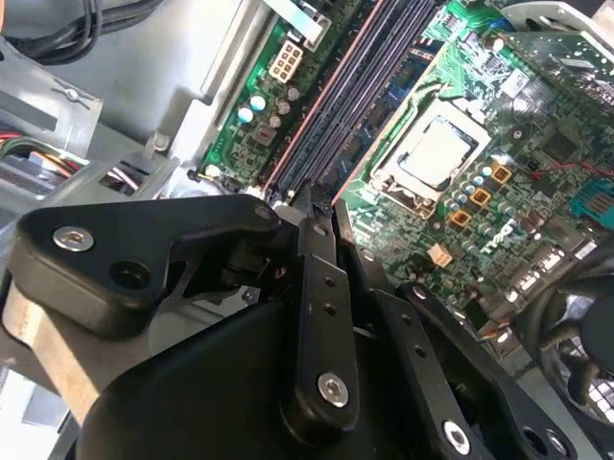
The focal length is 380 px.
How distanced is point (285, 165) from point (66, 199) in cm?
11.5

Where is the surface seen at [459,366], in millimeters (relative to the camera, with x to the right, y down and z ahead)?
(39, 35, 96)

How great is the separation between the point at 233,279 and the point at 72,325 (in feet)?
0.150

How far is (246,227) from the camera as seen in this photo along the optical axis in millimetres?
102

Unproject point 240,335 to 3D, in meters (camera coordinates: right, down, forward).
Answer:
(-0.013, 0.021, 0.075)

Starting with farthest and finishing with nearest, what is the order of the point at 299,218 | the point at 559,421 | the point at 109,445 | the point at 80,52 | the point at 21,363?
the point at 559,421, the point at 80,52, the point at 299,218, the point at 21,363, the point at 109,445

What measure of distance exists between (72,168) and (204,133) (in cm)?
8.4

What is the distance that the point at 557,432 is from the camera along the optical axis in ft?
0.267

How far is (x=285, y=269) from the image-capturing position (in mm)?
107

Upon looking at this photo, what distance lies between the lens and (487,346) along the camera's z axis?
0.269 m

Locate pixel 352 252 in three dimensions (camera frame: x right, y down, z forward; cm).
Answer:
(1.6, 0.8, 13.0)

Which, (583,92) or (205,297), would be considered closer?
(205,297)

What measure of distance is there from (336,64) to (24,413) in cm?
19.9

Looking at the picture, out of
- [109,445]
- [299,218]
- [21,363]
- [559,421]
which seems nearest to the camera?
[109,445]

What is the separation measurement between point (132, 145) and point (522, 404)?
0.225m

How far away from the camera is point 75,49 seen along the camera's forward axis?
7.49 inches

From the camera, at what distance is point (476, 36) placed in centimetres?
20.4

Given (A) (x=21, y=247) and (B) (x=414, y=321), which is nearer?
(A) (x=21, y=247)

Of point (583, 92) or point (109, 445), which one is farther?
point (583, 92)

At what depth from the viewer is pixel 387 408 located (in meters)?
0.074

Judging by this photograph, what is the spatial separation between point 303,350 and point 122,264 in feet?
0.123

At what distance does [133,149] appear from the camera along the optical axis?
221mm

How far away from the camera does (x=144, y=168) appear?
0.228 meters
